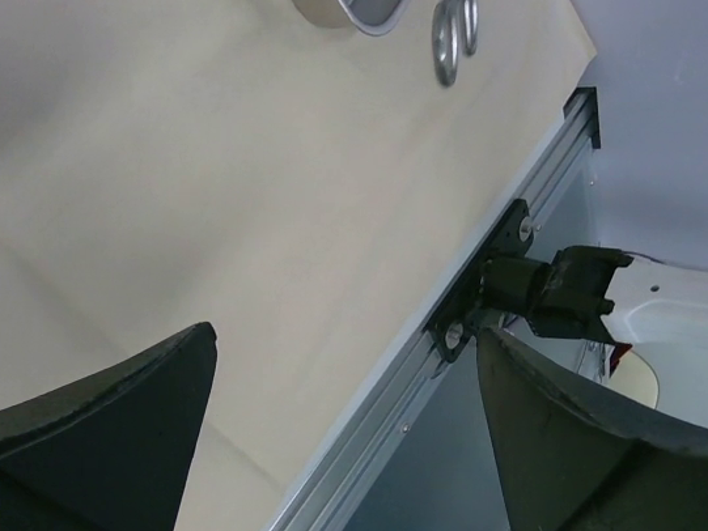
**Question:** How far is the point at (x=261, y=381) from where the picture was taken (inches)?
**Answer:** 14 in or so.

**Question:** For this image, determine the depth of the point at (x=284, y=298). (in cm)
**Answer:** I'd say 36 cm.

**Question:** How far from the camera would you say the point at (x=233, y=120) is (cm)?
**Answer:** Close to 30 cm.

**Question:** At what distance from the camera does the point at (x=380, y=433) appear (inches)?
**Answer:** Depth: 19 in.

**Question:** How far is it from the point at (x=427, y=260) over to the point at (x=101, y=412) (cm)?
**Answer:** Somewhere around 40 cm.

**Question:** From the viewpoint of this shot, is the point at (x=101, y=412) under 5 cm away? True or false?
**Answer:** False.

